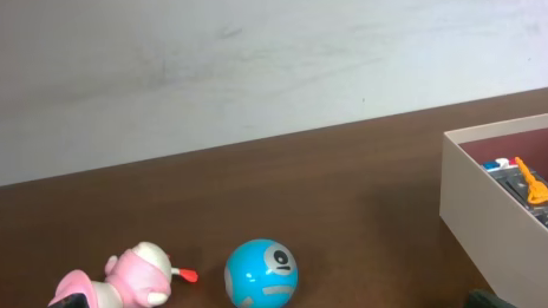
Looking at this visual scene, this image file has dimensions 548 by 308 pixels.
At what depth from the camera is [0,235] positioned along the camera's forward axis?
0.51 m

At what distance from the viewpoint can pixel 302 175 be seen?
0.51 m

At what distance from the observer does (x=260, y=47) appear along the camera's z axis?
1.891 ft

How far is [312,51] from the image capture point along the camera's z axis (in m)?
0.58

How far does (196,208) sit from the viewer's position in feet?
1.58

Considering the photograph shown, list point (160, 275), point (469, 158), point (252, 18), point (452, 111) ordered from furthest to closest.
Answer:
point (452, 111)
point (252, 18)
point (160, 275)
point (469, 158)

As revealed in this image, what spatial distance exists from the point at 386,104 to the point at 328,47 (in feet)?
0.44

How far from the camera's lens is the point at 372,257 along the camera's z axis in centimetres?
34.5

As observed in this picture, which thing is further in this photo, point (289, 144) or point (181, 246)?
point (289, 144)

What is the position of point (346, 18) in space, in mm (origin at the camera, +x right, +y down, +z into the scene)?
(105, -195, 563)

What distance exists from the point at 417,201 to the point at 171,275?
264mm

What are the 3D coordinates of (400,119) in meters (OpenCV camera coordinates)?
(0.200, -0.053, 0.603)

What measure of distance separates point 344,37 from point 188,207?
33.2 centimetres

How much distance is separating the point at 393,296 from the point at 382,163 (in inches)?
8.74

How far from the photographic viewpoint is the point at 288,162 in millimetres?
545

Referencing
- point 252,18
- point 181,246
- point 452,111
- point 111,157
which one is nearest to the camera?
point 181,246

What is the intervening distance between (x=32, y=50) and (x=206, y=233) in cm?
39.0

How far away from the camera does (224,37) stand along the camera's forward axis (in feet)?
1.86

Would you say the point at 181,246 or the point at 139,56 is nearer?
the point at 181,246

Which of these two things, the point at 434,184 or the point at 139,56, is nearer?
the point at 434,184

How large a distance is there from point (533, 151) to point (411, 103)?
11.22 inches

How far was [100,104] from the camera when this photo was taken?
60.4 centimetres

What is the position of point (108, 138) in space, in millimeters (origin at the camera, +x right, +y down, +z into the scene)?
(-270, -24, 630)
